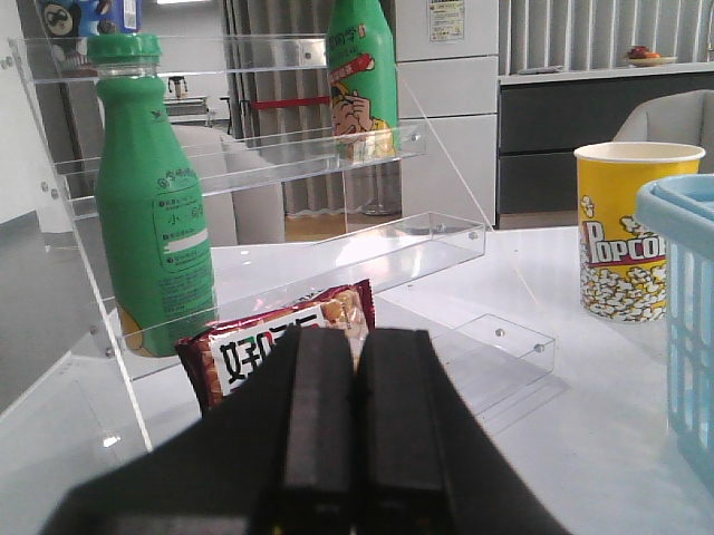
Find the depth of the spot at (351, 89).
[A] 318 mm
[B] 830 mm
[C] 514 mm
C

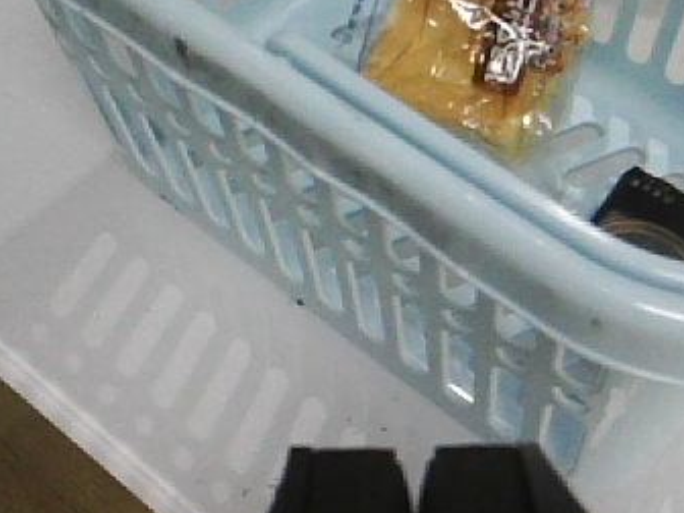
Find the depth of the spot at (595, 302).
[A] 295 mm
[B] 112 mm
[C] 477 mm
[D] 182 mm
D

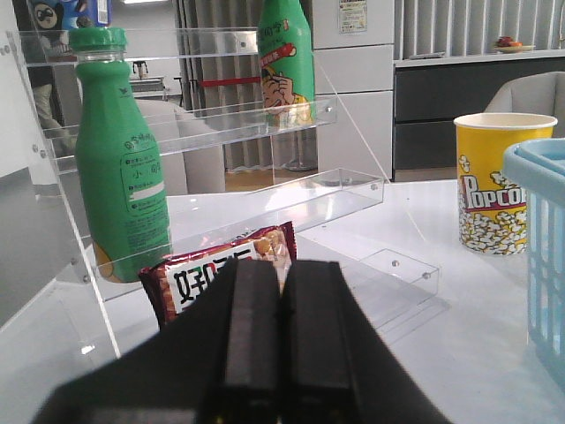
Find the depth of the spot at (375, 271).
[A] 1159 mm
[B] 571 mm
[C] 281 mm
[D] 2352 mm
B

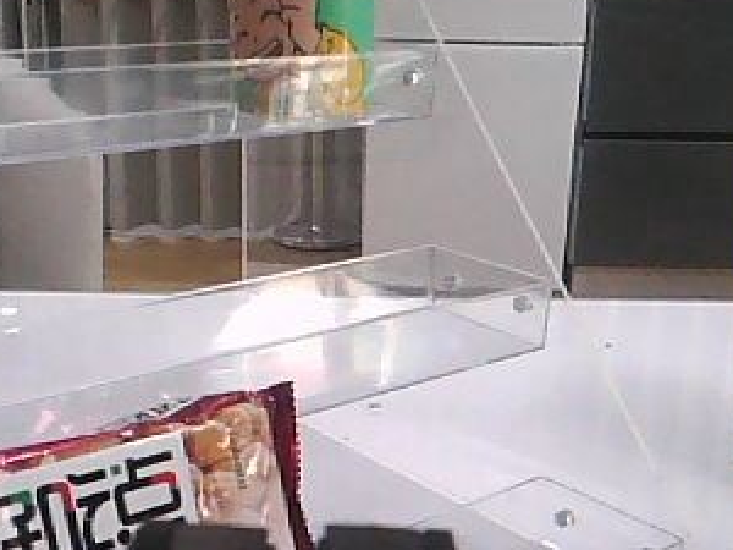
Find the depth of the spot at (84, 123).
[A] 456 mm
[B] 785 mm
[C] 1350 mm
A

